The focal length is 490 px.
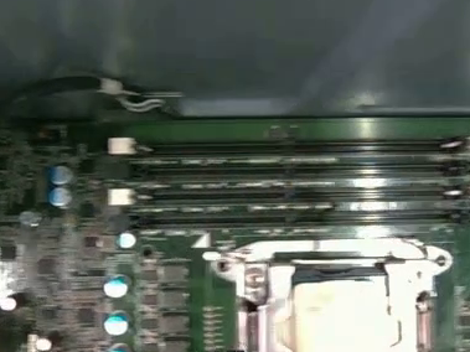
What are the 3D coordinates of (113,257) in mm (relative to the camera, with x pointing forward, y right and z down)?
(204, -51, 34)

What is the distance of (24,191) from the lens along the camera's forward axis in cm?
20.2

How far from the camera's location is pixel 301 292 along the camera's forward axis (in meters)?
0.204

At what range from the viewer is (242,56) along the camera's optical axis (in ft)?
0.474

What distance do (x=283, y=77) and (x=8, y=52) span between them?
0.087m

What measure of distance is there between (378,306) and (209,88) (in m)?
0.113

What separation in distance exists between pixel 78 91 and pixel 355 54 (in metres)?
0.086

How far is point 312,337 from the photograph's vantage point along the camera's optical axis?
203 millimetres

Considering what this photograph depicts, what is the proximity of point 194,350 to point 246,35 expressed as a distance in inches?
5.33

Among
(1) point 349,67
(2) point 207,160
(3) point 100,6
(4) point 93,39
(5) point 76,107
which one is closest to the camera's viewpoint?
(3) point 100,6

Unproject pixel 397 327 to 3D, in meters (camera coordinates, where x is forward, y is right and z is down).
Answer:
(0.208, 0.067, 0.063)

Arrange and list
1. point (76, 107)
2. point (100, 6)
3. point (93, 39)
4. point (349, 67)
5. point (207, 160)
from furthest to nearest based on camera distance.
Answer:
point (207, 160) → point (76, 107) → point (349, 67) → point (93, 39) → point (100, 6)

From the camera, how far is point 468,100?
0.207 m

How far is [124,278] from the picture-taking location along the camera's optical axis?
0.658 ft

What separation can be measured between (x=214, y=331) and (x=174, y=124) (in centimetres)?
9.0

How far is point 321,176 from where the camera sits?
0.215 metres

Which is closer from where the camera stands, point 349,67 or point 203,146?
point 349,67

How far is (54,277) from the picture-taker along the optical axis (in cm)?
20.1

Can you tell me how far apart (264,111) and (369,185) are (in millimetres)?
55

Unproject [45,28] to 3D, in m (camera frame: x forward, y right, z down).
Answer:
(0.115, -0.046, -0.036)

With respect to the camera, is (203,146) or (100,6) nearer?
(100,6)

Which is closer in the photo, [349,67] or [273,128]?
[349,67]

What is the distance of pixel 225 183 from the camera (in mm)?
210
